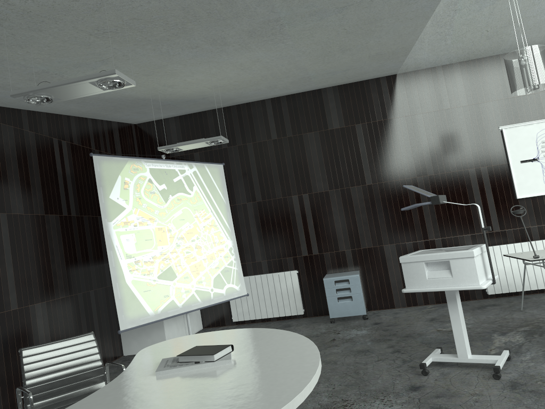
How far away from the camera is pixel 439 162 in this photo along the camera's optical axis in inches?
256

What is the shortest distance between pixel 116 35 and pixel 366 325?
169 inches

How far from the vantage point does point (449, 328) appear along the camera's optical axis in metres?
5.03

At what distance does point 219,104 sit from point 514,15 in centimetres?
399

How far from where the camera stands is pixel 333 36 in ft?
13.2

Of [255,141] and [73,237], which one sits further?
[255,141]

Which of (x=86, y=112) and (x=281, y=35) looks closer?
(x=281, y=35)

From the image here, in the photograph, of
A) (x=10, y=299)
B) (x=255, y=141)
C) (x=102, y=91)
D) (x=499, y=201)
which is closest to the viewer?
(x=102, y=91)

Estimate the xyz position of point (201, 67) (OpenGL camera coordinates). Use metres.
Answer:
(-0.65, 1.26, -4.36)

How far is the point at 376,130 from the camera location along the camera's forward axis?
22.0ft

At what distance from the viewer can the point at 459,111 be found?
257 inches

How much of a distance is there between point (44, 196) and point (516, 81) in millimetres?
4801

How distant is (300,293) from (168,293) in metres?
2.25

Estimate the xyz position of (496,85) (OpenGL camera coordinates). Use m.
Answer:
(3.06, 1.63, -6.46)

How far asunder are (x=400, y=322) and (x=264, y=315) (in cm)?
203

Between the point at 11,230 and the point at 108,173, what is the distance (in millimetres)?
1046

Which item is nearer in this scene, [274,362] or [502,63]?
[274,362]

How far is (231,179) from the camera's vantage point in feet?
23.2

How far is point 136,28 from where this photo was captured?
2996 millimetres

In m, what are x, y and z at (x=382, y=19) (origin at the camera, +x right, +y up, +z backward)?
(0.88, 1.47, -3.76)

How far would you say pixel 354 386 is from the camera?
3640mm

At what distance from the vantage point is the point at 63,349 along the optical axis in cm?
304

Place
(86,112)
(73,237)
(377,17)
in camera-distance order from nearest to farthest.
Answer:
(377,17), (73,237), (86,112)
